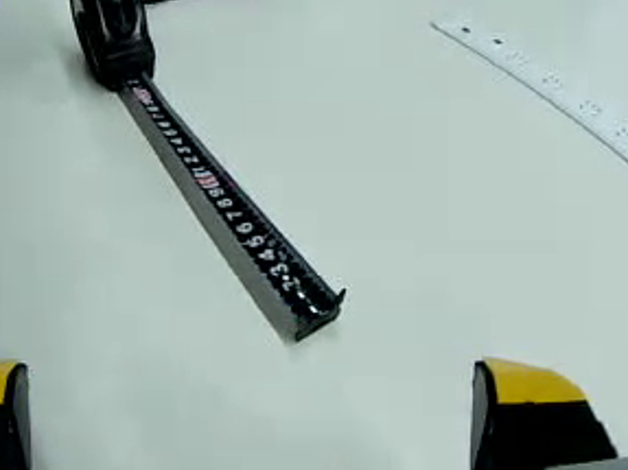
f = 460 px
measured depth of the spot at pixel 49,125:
0.275 meters.
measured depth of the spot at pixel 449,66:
0.364 meters.
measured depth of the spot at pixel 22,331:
0.185 meters.
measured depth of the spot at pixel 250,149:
0.278 meters.
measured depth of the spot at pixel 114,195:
0.244 meters.
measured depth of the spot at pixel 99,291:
0.206 meters.
